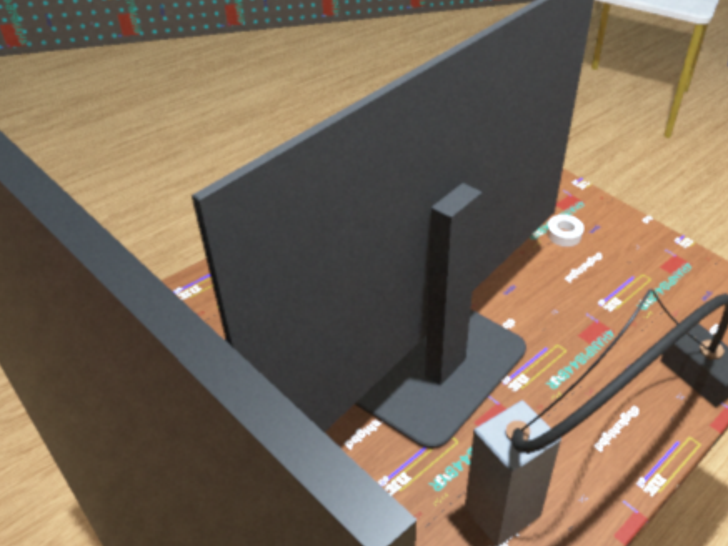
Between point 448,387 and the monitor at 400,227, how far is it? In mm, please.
About 281 millimeters
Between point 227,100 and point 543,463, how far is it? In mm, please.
About 2316 millimeters
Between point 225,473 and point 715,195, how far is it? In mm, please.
About 2336 millimeters
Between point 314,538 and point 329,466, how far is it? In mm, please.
About 40 millimeters
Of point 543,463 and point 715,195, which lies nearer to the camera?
Point 543,463
